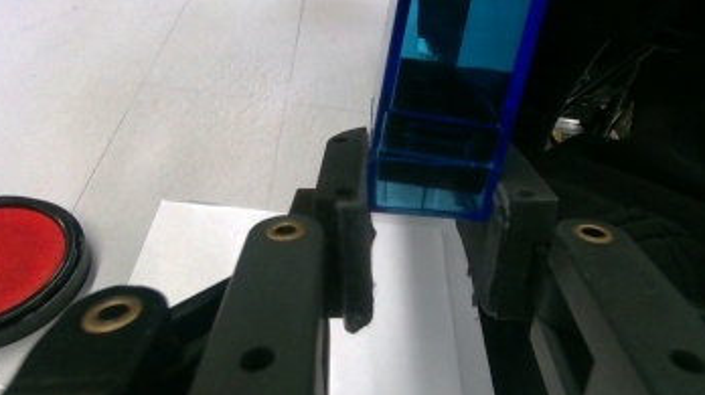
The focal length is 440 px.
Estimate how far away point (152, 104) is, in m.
0.27
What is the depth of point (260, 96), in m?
0.30
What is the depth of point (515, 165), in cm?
10.1
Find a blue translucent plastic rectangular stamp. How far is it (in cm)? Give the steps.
Pixel: (466, 9)
Opposite edges: (383, 75), (521, 96)
Apparent size = √((521 − 383)² + (96 − 75)²) = 140 px
Real size ≈ 2.9 cm
Depth = focal length × real size / apparent size = 440 × 2.9 / 140 = 9.1 cm
